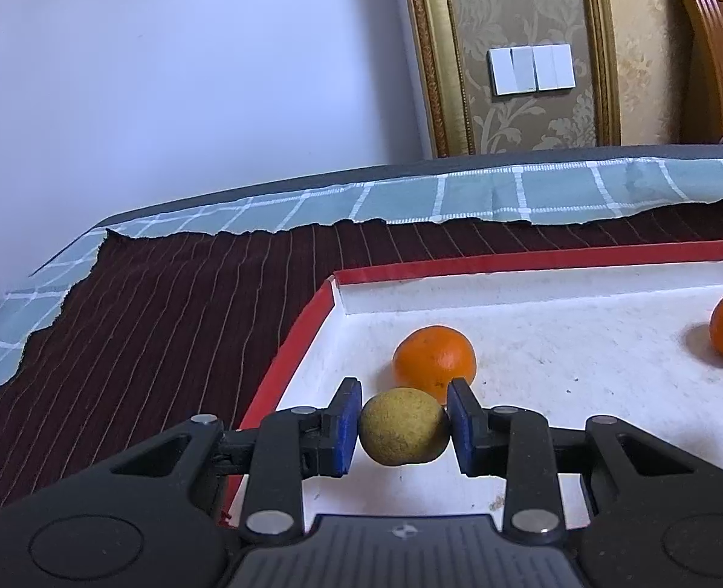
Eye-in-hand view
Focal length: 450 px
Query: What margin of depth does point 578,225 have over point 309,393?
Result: 0.107 m
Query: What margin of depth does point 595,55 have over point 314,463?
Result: 0.619 m
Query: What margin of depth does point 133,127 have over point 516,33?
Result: 0.134 m
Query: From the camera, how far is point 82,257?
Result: 0.602 m
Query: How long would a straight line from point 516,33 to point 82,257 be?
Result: 0.839 m
